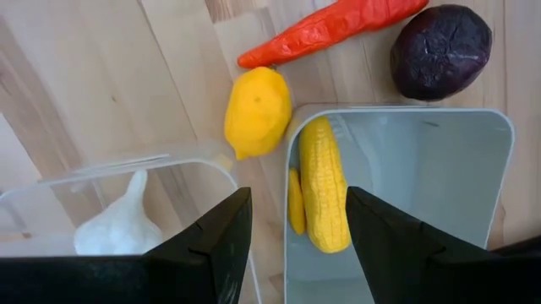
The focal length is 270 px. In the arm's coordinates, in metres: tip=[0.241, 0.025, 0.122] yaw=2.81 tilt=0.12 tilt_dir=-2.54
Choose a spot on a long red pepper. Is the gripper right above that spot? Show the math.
Long red pepper: pixel (350, 17)
Where the gripper would land: (278, 145)
Gap right in the picture ≈ 0.049 m
Gap up in the picture ≈ 0.088 m
Picture right, in the arm's axes = (cos(yaw), sin(yaw)) = (cos(2.81), sin(2.81)) = (-0.946, 0.326)
Picture up, in the arm's axes = (-sin(yaw), cos(yaw)) = (-0.326, -0.946)
Move = gap right × picture right + gap up × picture up = 0.049 × (-0.946, 0.326) + 0.088 × (-0.326, -0.946) = (-0.075, -0.067) m
New position = tip + move = (0.241, 0.025) + (-0.075, -0.067) = (0.166, -0.042) m
Distance to move = √((-0.075)² + (-0.067)²) = 0.101 m
Lined up (within 0.02 m)? 0.101 ≥ 0.02, so no
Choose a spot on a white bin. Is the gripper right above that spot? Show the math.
White bin: pixel (425, 154)
Where the gripper would land: (278, 145)
Gap right in the picture ≈ 0.130 m
Gap up in the picture ≈ -0.016 m
Picture right, in the arm's axes = (cos(yaw), sin(yaw)) = (cos(2.81), sin(2.81)) = (-0.946, 0.326)
Picture up, in the arm's axes = (-sin(yaw), cos(yaw)) = (-0.326, -0.946)
Move = gap right × picture right + gap up × picture up = 0.130 × (-0.946, 0.326) + (-0.016) × (-0.326, -0.946) = (-0.118, 0.058) m
New position = tip + move = (0.241, 0.025) + (-0.118, 0.058) = (0.123, 0.083) m
Distance to move = √((-0.118)² + 0.058²) = 0.131 m
Lined up (within 0.02 m)? 0.131 ≥ 0.02, so no
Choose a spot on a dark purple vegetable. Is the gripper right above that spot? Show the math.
Dark purple vegetable: pixel (440, 51)
Where the gripper would land: (278, 145)
Gap right in the picture ≈ 0.102 m
Gap up in the picture ≈ 0.065 m
Picture right, in the arm's axes = (cos(yaw), sin(yaw)) = (cos(2.81), sin(2.81)) = (-0.946, 0.326)
Picture up, in the arm's axes = (-sin(yaw), cos(yaw)) = (-0.326, -0.946)
Move = gap right × picture right + gap up × picture up = 0.102 × (-0.946, 0.326) + 0.065 × (-0.326, -0.946) = (-0.118, -0.028) m
New position = tip + move = (0.241, 0.025) + (-0.118, -0.028) = (0.123, -0.003) m
Distance to move = √((-0.118)² + (-0.028)²) = 0.121 m
Lined up (within 0.02 m)? 0.121 ≥ 0.02, so no
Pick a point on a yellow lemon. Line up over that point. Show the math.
Yellow lemon: pixel (258, 114)
Where the gripper would land: (278, 145)
Gap right in the picture ≈ -0.014 m
Gap up in the picture ≈ 0.024 m
Picture right, in the arm's axes = (cos(yaw), sin(yaw)) = (cos(2.81), sin(2.81)) = (-0.946, 0.326)
Picture up, in the arm's axes = (-sin(yaw), cos(yaw)) = (-0.326, -0.946)
Move = gap right × picture right + gap up × picture up = -0.014 × (-0.946, 0.326) + 0.024 × (-0.326, -0.946) = (0.005, -0.027) m
New position = tip + move = (0.241, 0.025) + (0.005, -0.027) = (0.246, -0.002) m
Distance to move = √(0.005² + (-0.027)²) = 0.027 m
Lined up before moving (within 0.02 m)? 0.027 ≥ 0.02, so no
